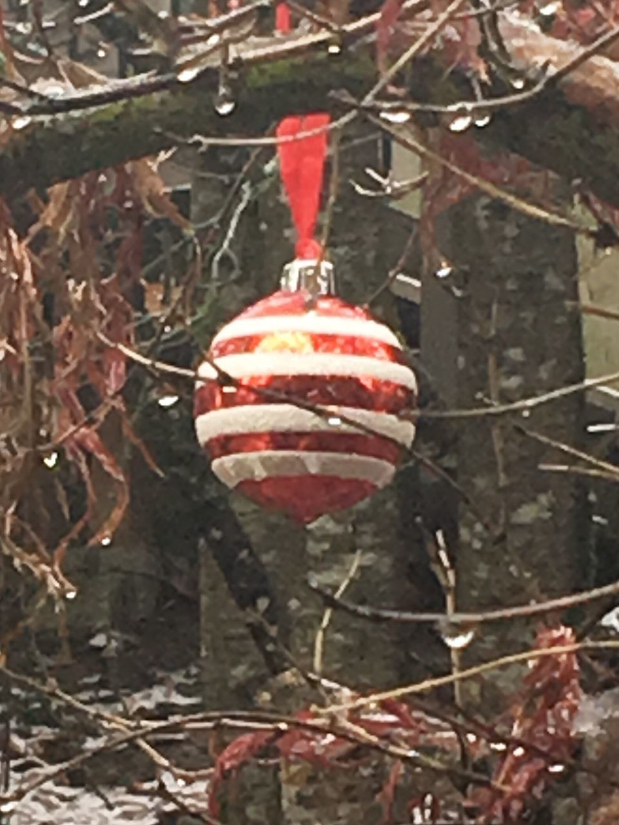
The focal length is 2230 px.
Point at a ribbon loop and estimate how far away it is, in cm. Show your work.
Position in the image: (304, 173)
Edges: (300, 115), (305, 259)
Size in the image = √((305 − 300)² + (259 − 115)²) = 144 px
Actual size ≈ 4.7 cm
Depth = focal length × actual size / size in the image = 2230 × 4.7 / 144 = 72.8 cm
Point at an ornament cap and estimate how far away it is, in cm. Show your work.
Position in the image: (309, 276)
Edges: (282, 274), (334, 279)
Size in the image = √((334 − 282)² + (279 − 274)²) = 52 px
Actual size ≈ 1.8 cm
Depth = focal length × actual size / size in the image = 2230 × 1.8 / 52 = 77.2 cm
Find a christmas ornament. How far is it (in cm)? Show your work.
Position in the image: (306, 370)
Edges: (285, 8), (306, 519)
Size in the image = √((306 − 285)² + (519 − 8)²) = 511 px
Actual size ≈ 16.5 cm
Depth = focal length × actual size / size in the image = 2230 × 16.5 / 511 = 72.0 cm
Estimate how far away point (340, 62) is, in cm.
63.6
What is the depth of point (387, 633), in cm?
103.6
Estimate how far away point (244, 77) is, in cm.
64.5
